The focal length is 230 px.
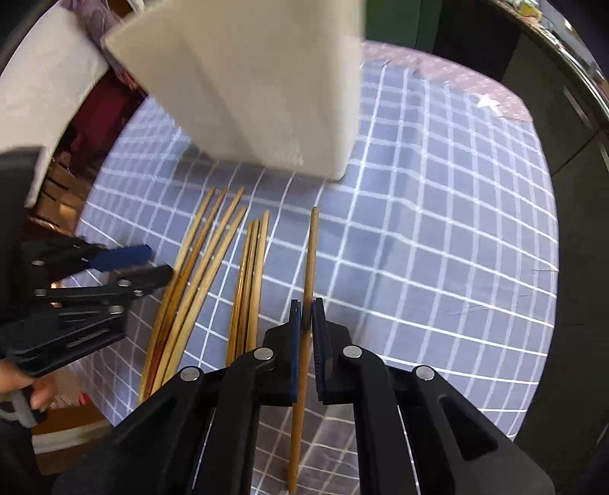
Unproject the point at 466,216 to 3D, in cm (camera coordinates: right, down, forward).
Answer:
(12.7, -2.7, 14.8)

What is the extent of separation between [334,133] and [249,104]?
0.165 feet

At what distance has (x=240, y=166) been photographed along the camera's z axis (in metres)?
0.188

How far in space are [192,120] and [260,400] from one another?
175 millimetres

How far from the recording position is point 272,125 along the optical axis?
0.125m

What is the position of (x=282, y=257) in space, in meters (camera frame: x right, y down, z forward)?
(-0.014, 0.005, 0.163)

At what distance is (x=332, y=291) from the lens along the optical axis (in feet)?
0.498

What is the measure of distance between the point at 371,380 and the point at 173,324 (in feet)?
0.518

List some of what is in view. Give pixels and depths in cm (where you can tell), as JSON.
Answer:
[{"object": "white slotted utensil holder", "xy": [266, 95], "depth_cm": 9.9}, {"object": "single chopstick", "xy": [310, 248]}]

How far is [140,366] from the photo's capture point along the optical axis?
16.0cm

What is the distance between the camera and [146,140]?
0.759 ft

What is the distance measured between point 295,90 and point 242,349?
0.520ft

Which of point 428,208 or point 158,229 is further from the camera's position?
point 158,229

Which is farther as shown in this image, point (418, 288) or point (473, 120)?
point (473, 120)

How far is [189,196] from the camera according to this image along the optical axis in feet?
0.627

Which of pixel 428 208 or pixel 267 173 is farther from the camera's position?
pixel 267 173

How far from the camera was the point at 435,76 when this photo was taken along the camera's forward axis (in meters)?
0.187

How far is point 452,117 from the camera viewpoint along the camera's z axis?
170 millimetres
